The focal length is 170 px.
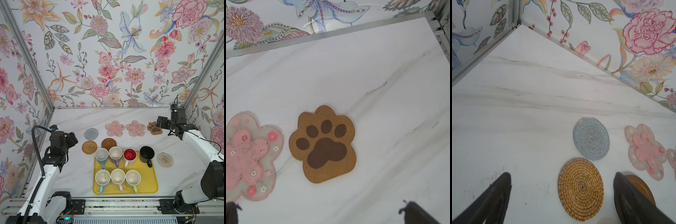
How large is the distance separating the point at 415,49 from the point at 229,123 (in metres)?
0.40

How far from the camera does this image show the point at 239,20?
1.180ft

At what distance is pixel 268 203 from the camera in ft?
0.85

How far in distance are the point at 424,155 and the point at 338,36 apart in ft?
0.93

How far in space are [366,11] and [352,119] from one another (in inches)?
10.13

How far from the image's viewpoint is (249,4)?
340mm

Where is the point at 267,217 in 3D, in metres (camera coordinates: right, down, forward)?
(-0.111, 0.155, 0.251)

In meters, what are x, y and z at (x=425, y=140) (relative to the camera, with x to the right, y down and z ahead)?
(0.140, 0.045, 0.298)

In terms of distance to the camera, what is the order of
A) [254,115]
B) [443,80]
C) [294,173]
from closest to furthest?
1. [294,173]
2. [254,115]
3. [443,80]

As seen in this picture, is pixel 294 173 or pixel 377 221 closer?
pixel 377 221

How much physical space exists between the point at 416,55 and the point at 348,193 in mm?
284

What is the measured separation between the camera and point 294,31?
411 mm

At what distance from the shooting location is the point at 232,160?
0.28 m

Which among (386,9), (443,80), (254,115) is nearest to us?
(254,115)

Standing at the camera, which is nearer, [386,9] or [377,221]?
[377,221]

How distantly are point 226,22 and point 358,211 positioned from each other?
44.3cm

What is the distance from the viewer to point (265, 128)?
0.30 meters

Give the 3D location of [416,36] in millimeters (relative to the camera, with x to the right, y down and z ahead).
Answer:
(163, -150, 385)

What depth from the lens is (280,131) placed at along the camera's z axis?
304 millimetres

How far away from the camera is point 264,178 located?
10.72 inches

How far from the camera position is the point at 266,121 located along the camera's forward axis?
0.31 meters

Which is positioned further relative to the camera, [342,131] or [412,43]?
[412,43]

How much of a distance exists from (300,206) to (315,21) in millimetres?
372
